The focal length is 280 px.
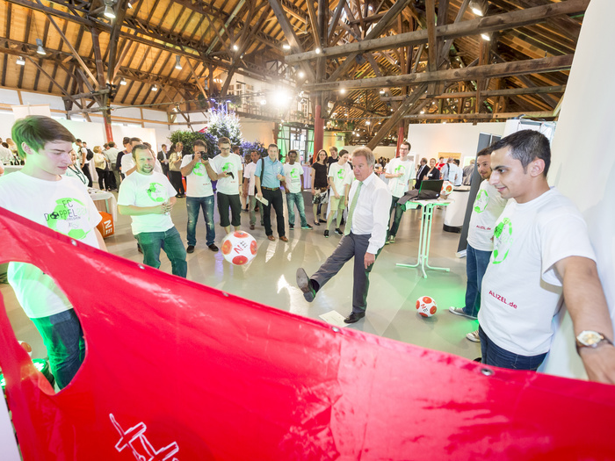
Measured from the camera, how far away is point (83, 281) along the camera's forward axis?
1.12 metres

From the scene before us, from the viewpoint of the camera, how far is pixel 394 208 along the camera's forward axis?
6191 mm

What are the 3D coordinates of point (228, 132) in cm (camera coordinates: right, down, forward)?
(-338, -426, 1219)

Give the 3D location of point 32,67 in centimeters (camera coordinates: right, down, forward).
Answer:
(-1631, -969, 1685)

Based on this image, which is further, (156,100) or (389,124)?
(156,100)

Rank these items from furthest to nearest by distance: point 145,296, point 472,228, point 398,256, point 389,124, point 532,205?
point 389,124 > point 398,256 > point 472,228 > point 532,205 > point 145,296

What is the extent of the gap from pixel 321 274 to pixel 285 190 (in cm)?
378

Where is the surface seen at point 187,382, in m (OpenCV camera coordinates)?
(-0.43, 0.54, 1.01)

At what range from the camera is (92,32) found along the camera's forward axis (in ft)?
39.5

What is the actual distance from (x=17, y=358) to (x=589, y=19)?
4.94m

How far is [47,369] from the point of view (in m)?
1.95

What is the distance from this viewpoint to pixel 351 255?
10.4 feet

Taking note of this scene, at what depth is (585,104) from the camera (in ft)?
6.63

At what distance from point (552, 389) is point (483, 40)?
1222 cm

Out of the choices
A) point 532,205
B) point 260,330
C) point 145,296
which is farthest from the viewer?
point 532,205

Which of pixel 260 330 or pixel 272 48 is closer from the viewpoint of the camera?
pixel 260 330

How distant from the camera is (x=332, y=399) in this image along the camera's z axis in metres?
0.82

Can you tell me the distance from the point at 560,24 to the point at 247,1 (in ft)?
49.1

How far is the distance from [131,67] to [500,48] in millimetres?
21184

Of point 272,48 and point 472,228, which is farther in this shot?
point 272,48

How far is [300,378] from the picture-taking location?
2.77ft

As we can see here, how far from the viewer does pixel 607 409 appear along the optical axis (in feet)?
1.82

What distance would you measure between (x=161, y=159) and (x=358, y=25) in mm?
10525
